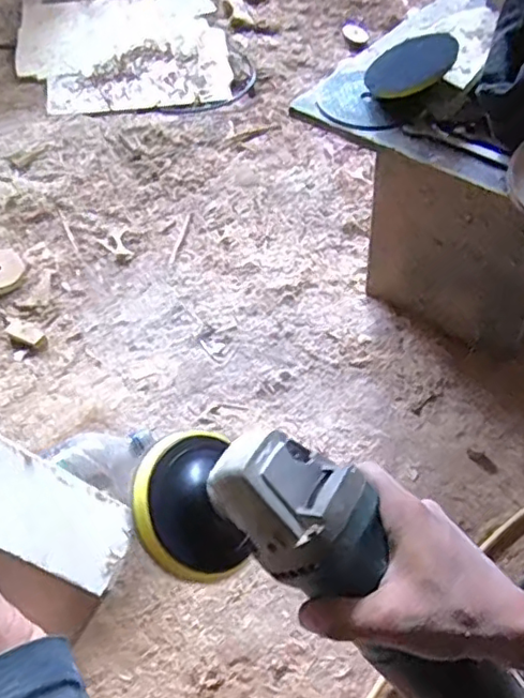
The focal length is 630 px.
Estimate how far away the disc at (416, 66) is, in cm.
61.1
